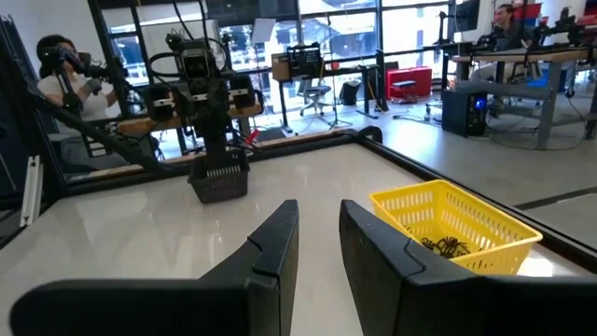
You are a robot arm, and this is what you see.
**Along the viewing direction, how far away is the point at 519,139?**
288.1cm

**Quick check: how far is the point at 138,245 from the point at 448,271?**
51.1cm

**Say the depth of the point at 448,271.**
6.2cm

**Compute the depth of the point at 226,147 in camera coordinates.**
64.6cm

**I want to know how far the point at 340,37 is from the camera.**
355.6cm

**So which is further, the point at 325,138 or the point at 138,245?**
the point at 325,138

